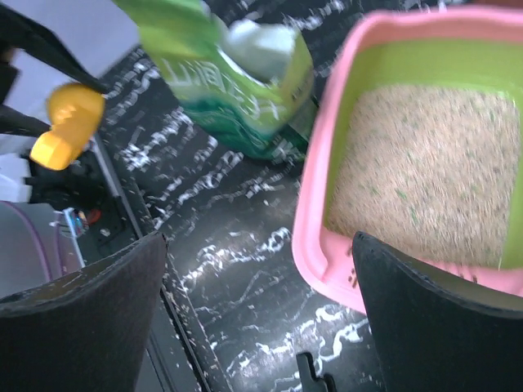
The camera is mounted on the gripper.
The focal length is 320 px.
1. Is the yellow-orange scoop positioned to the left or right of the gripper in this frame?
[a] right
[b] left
b
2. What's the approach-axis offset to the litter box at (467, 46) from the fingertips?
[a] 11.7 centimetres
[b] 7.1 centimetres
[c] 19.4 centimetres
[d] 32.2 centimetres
d
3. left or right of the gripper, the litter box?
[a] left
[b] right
b
